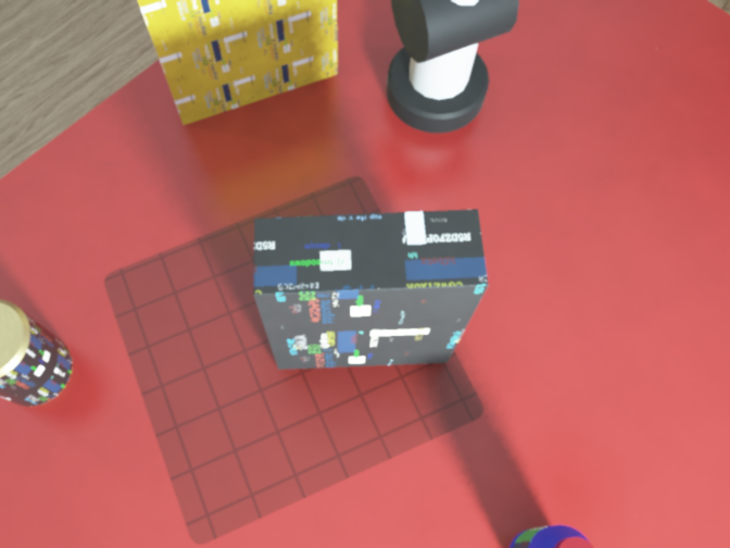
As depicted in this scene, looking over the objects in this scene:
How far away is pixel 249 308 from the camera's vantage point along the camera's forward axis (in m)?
0.710

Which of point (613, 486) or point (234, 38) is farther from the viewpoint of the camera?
point (234, 38)

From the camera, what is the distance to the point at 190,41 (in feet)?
2.237

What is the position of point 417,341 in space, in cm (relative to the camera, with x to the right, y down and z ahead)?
(4.6, 6.0, 62.2)

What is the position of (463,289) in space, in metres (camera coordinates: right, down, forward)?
(0.070, 0.011, 0.506)

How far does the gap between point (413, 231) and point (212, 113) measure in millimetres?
382

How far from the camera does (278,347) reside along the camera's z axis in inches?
24.22

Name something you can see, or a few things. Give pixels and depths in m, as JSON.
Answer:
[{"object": "box", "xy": [368, 286], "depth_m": 0.497}, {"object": "can", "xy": [8, 353], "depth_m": 0.572}]

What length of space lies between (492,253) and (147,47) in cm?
128.6

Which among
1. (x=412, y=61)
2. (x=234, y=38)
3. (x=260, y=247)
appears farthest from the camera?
(x=412, y=61)

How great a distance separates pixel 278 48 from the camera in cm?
74.2

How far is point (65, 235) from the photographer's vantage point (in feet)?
2.412

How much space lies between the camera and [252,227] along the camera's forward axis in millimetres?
745

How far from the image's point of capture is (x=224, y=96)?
77.5 cm

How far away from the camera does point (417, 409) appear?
0.677 meters

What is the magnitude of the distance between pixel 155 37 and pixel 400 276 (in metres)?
0.358

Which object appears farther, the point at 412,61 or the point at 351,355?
the point at 412,61

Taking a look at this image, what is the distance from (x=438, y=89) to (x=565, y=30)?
21.2cm
